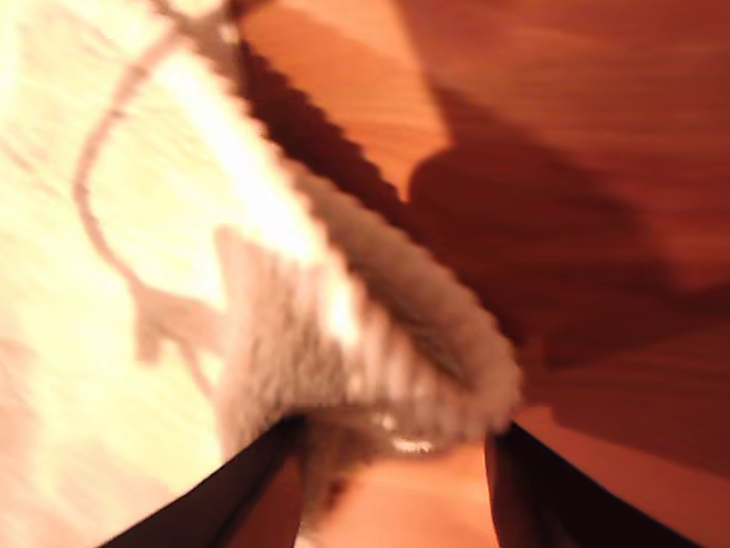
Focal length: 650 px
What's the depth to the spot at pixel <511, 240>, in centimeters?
12.3
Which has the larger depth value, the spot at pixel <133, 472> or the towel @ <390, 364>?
spot at pixel <133, 472>
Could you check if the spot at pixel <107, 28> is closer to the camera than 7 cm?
No.
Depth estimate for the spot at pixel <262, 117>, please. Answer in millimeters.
141
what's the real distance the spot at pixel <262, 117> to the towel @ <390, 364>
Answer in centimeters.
6.1
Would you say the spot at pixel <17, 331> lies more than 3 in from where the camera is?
Yes.
